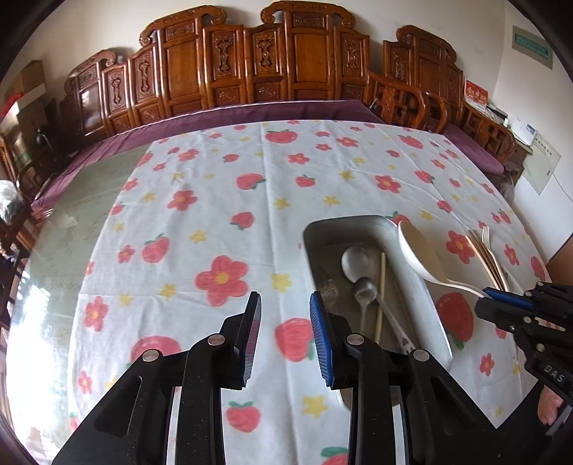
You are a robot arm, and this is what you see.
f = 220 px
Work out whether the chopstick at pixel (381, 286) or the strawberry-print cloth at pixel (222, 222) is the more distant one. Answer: strawberry-print cloth
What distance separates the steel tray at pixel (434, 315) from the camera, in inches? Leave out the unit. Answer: 7.0
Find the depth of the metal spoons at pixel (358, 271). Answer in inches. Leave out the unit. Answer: 10.0
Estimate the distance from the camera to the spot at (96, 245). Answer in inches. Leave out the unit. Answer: 11.6
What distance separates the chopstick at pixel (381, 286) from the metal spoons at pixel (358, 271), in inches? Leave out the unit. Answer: 1.4
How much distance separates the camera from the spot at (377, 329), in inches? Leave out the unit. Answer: 8.7
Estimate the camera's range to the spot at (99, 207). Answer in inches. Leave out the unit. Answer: 14.1
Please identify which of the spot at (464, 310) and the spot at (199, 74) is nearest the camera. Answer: spot at (464, 310)
